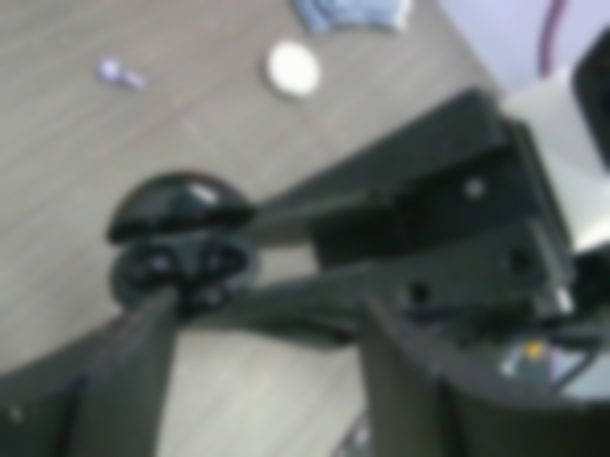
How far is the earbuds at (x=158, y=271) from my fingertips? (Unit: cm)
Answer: The gap is 3.3 centimetres.
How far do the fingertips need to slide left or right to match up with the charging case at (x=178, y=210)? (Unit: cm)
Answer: I'd say 2.5 centimetres to the left.
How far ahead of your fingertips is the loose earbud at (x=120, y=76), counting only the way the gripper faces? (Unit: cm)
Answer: Around 24.9 centimetres forward.
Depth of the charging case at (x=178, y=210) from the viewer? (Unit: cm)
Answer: 14.3 centimetres from the camera.
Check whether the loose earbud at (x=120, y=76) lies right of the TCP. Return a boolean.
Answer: false
